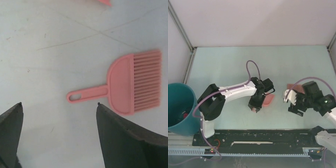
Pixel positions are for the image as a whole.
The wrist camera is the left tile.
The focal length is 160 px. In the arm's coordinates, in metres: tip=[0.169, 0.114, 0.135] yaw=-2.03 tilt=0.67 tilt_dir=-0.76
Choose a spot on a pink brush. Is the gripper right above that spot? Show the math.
Pink brush: pixel (129, 82)
Where the gripper would land: (43, 78)
Offset right in the picture ≈ 0.167 m
Offset up in the picture ≈ -0.013 m
Picture right, in the arm's axes = (cos(yaw), sin(yaw)) = (cos(-2.03), sin(-2.03)) = (-0.443, -0.896)
Picture up, in the arm's axes = (-sin(yaw), cos(yaw)) = (0.896, -0.443)
Move = offset right · picture right + offset up · picture up = 0.167 · (-0.443, -0.896) + (-0.013) · (0.896, -0.443) = (-0.086, -0.144) m
Target = tip + move = (0.169, 0.114) + (-0.086, -0.144) = (0.083, -0.030) m
Length of the move = √((-0.086)² + (-0.144)²) = 0.168 m
Lined up (within 0.02 m)? 0.168 ≥ 0.02, so no
